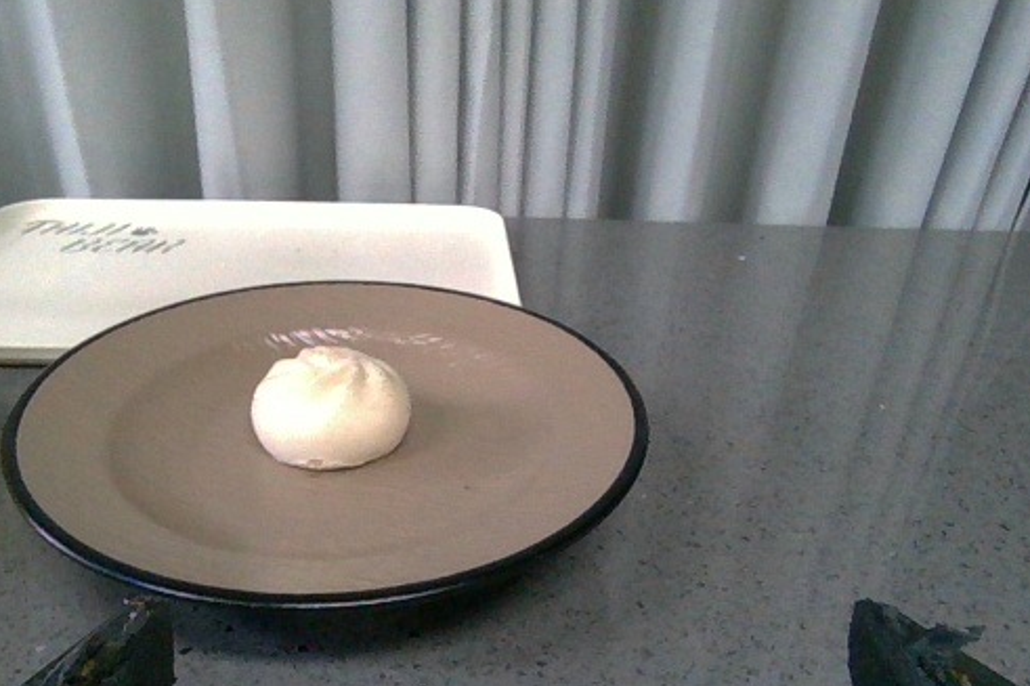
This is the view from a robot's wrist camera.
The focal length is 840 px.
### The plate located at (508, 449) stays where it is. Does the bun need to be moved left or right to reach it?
right

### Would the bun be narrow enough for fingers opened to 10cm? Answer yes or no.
yes

